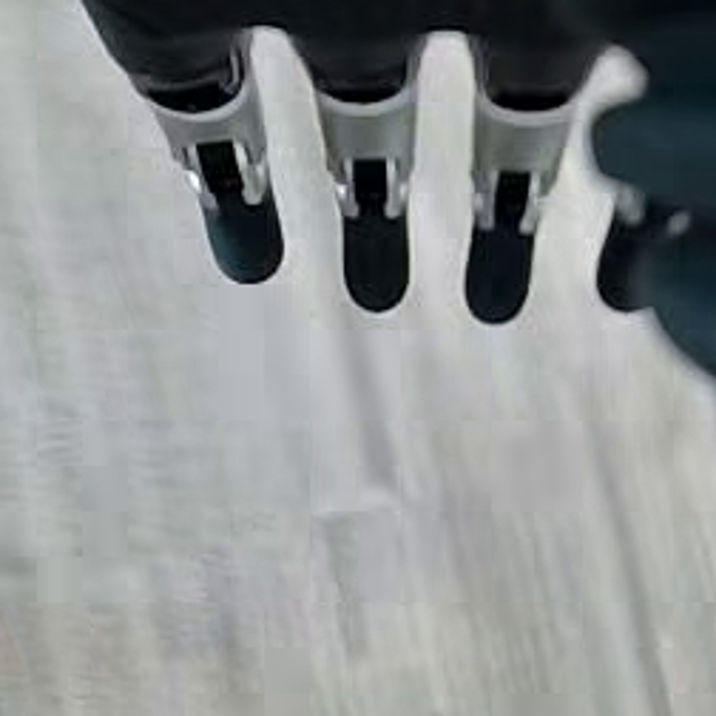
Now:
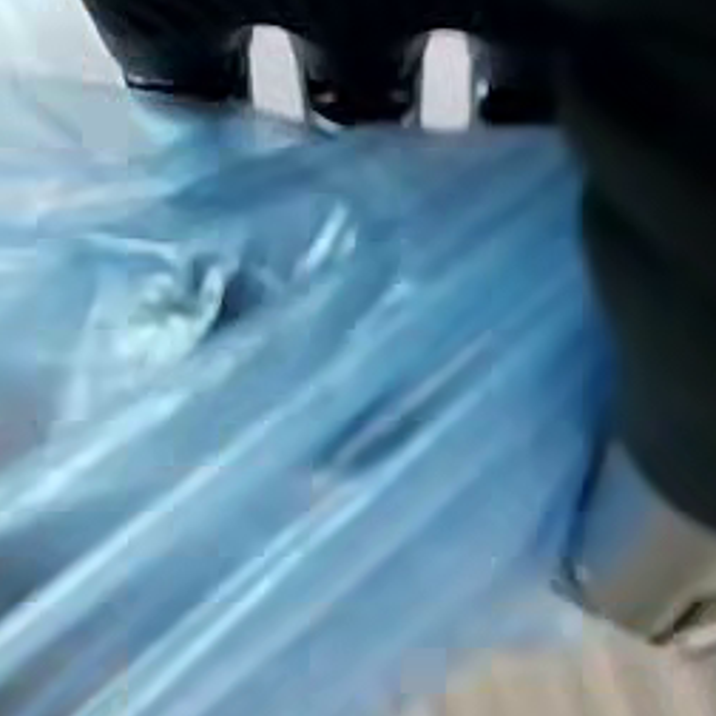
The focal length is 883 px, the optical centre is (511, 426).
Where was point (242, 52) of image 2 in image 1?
on the gripper
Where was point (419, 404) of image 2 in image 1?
out of view
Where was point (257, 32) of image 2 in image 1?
on the gripper
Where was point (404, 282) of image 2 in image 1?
out of view
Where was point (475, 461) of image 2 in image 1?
out of view
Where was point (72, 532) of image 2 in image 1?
out of view
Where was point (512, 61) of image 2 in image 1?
on the gripper
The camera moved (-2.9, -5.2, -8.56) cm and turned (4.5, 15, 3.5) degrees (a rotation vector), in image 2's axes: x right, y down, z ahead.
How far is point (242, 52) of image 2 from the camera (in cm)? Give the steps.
Match in image 1: it moves with the camera, so can't triangulate
Depth ≈ 10.0 cm
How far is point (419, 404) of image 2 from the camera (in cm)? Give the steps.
Match in image 1: out of view, so can't triangulate
Depth ≈ 9.6 cm
